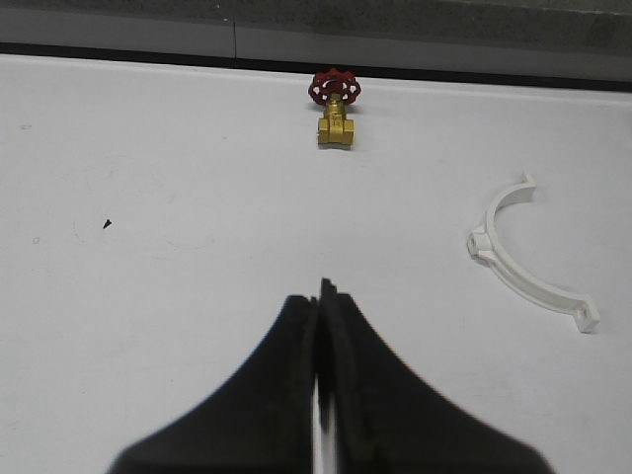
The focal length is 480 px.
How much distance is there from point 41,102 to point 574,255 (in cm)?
50.6

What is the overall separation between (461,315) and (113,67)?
0.43m

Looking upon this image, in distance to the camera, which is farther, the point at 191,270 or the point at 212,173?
the point at 212,173

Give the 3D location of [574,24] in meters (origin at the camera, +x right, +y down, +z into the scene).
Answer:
(0.261, -0.194, 0.496)

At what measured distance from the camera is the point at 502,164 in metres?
0.47

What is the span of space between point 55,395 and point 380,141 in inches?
13.42

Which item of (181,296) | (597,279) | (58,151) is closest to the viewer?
(181,296)

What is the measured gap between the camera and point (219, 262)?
37.4 centimetres

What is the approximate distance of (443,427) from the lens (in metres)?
0.07

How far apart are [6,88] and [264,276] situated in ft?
1.11

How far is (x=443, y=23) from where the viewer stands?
1.628 feet

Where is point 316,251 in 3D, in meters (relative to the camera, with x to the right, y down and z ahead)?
(0.000, 0.029, 0.388)

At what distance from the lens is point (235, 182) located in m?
0.43

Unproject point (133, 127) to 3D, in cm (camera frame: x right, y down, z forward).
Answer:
(-17.4, -8.3, 46.3)

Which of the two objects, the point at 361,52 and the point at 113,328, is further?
the point at 361,52

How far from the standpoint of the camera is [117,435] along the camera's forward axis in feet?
0.95

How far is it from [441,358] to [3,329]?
11.68 inches

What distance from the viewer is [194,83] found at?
1.692ft

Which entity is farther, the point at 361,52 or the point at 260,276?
the point at 361,52

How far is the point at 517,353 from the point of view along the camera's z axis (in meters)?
0.34

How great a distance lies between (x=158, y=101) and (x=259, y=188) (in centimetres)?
15.6

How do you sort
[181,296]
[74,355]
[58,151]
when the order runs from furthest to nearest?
[58,151] > [181,296] > [74,355]

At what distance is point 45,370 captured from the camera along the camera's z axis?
0.31 m
